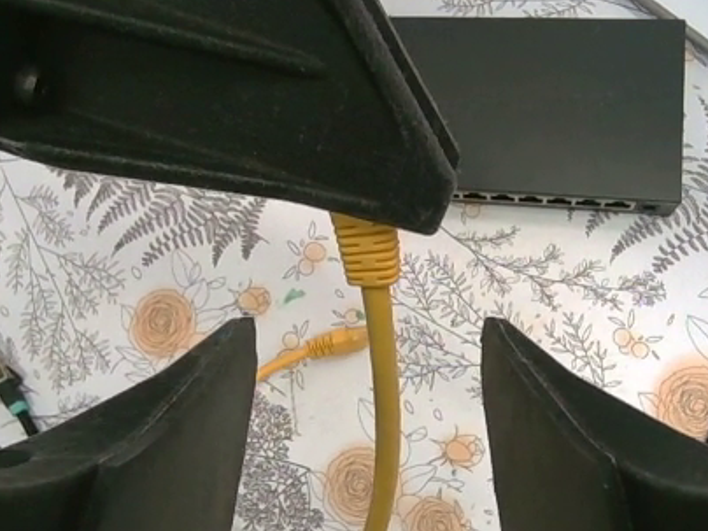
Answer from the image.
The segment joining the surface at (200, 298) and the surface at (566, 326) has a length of 8.0 in.
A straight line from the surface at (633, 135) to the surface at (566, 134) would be 1.3 in long.
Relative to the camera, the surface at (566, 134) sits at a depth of 13.7 in.
